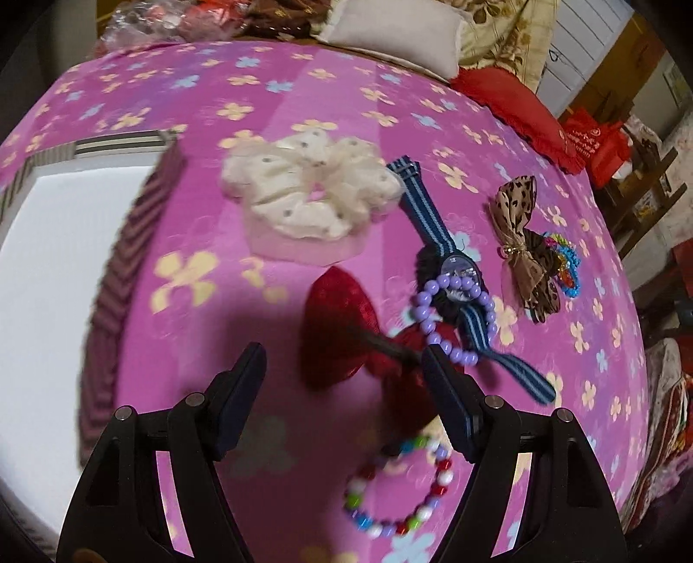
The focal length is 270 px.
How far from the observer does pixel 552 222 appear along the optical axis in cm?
29.9

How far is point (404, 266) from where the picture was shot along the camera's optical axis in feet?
0.614

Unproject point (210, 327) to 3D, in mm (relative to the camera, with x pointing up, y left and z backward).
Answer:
(-25, 74, -136)

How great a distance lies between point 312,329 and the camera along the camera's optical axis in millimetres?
141

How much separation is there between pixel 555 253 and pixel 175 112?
43.6 centimetres

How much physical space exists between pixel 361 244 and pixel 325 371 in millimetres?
92

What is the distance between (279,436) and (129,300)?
12.0 cm

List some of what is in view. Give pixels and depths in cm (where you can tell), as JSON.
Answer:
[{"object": "red bow", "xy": [341, 328], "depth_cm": 13.7}, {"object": "pink flowered bedspread", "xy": [328, 87], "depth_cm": 28.8}, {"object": "cream scrunchie", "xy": [312, 195], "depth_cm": 16.9}, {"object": "purple bead bracelet", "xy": [450, 315]}]

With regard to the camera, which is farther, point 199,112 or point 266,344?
point 199,112

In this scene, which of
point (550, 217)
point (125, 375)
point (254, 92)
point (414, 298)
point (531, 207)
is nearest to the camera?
point (125, 375)

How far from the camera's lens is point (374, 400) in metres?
0.142

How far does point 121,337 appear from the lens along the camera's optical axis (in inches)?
4.53

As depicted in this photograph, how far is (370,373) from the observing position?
0.148 metres

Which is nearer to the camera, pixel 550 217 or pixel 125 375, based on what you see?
pixel 125 375

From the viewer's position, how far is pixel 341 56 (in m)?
0.374

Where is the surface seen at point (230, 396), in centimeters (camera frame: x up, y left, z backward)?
(-3.6, 3.6, -7.4)

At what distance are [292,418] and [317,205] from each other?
0.126 m

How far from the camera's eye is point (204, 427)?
0.062 metres
